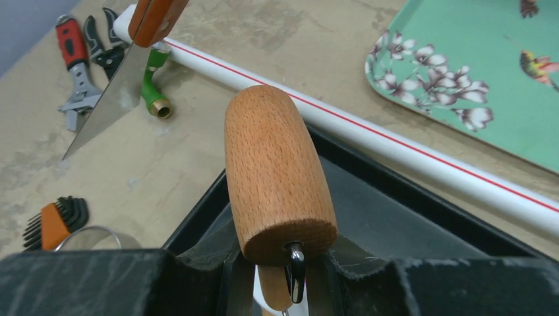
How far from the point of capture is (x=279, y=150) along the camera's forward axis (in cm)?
8.0

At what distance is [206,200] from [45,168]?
0.247 m

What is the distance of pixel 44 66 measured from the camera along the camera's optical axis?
1.445 ft

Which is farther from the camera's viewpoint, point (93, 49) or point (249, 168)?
point (93, 49)

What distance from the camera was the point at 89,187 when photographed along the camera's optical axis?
1.100ft

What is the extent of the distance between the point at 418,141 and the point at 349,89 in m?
0.092

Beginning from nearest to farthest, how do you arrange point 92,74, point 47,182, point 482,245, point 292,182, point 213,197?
1. point 292,182
2. point 482,245
3. point 213,197
4. point 47,182
5. point 92,74

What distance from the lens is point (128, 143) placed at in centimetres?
34.9

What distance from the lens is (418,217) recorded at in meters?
0.252

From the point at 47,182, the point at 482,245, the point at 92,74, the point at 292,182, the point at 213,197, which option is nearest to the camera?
the point at 292,182

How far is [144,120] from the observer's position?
359mm

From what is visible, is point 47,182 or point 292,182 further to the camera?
point 47,182

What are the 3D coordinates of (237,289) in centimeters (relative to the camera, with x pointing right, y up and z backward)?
(-1.2, -3.2, -7.1)

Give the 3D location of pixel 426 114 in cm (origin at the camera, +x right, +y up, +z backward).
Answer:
(13.9, 4.6, -27.8)

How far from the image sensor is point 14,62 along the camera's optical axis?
0.500m

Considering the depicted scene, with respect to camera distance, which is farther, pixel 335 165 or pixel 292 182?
pixel 335 165

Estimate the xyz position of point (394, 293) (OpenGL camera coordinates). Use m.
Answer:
(0.013, -0.016, -0.034)

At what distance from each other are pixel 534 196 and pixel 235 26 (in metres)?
0.380

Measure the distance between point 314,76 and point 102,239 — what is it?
29.7 cm

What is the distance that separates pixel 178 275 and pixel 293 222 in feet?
0.107

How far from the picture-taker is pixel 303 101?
11.37 inches

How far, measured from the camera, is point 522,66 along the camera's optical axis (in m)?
0.284

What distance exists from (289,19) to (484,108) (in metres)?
0.254
